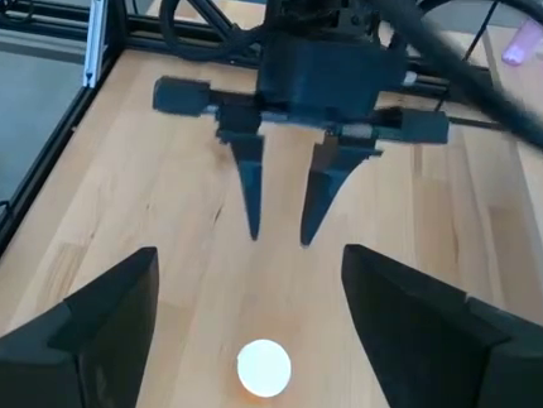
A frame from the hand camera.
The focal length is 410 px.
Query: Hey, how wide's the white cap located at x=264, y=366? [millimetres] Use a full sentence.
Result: A gripper closing on the white cap located at x=264, y=366 needs an opening of about 47 millimetres.
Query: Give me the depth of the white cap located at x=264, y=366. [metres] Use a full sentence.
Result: The camera sees the white cap located at x=264, y=366 at a depth of 0.349 metres.
